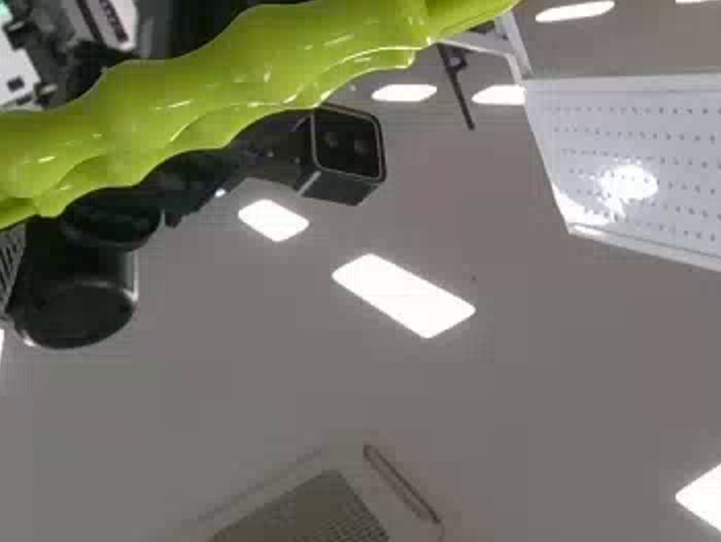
**Question:** How far back from the lens is point (301, 341), in cm? No need to be exact. Spell it out.
**Answer:** three hundred seventy-six centimetres

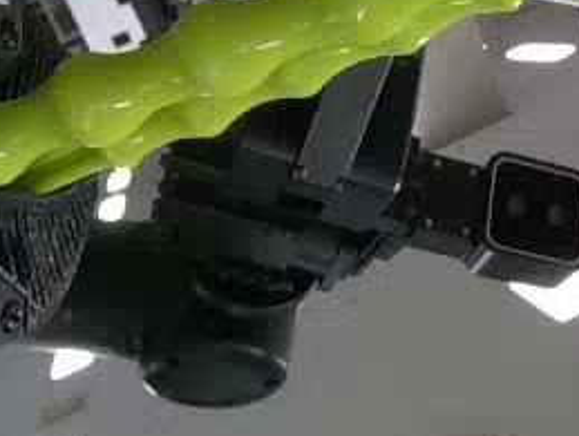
**Question:** How far back from the lens is point (461, 222), in cm? No need to be exact. Spell it out.
**Answer:** thirty-three centimetres

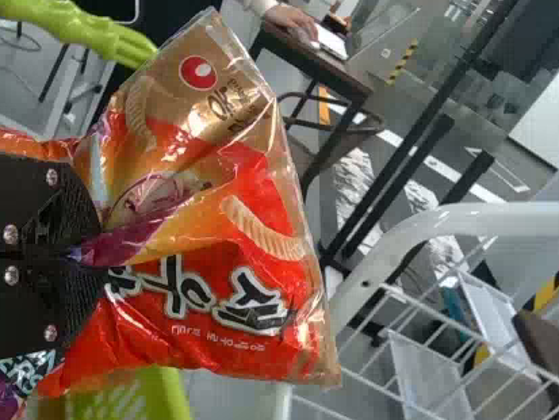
**Question:** How far back from the lens is point (523, 56), in cm? No need to be exact. Spell it out.
**Answer:** one hundred eighty-three centimetres

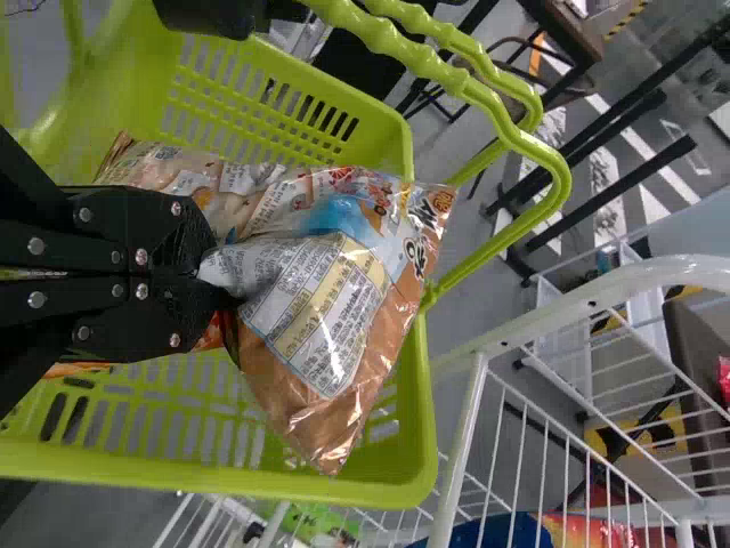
**Question:** How far back from the lens is point (489, 300), in cm? No need to be exact. Spell it out.
**Answer:** one hundred ninety-seven centimetres

